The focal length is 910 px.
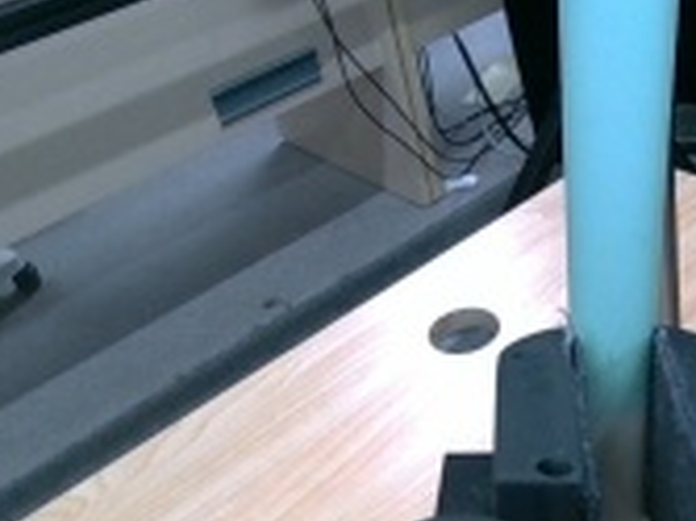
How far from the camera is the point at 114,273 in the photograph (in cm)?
206.6

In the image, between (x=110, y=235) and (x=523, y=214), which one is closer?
(x=523, y=214)

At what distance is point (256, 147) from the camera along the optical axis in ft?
7.99

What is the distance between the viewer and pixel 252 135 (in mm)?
2506

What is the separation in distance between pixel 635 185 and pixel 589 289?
0.01m

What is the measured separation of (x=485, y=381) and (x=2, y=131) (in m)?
1.13

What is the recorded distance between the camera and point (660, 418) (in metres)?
0.09

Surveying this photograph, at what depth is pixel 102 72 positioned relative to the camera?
5.076 ft

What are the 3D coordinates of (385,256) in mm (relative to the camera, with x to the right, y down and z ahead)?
(83, -7, 1877)

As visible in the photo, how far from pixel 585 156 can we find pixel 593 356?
23 mm

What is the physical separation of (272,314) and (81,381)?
364 millimetres

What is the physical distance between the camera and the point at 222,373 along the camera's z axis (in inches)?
66.33

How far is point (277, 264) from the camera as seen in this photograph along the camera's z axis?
76.52 inches

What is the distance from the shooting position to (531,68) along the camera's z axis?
1.73 m

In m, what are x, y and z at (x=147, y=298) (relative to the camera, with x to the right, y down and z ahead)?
(-0.396, 0.082, 1.959)

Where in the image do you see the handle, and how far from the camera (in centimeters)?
(618, 106), 8.3 centimeters

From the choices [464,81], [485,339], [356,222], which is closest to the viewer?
[485,339]

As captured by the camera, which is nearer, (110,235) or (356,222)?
(356,222)
